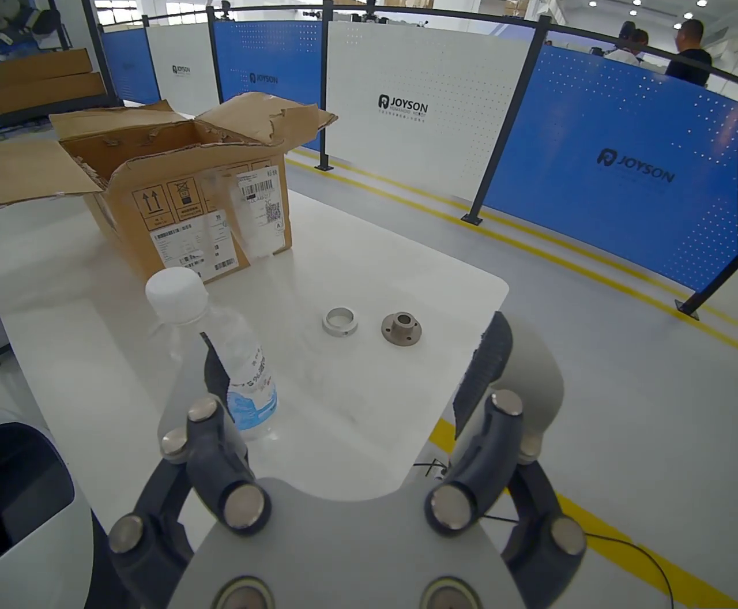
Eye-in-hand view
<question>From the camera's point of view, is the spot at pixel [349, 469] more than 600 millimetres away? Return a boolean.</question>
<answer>False</answer>
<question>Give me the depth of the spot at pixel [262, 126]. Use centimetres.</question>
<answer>43.5 centimetres.</answer>
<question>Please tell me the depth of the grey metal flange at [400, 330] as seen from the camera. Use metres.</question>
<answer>0.362 metres.</answer>
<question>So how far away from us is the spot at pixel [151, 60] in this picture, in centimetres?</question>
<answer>261.4 centimetres.</answer>
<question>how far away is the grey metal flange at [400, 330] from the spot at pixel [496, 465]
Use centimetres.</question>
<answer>29.9 centimetres.</answer>
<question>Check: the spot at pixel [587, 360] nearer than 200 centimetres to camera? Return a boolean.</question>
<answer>True</answer>
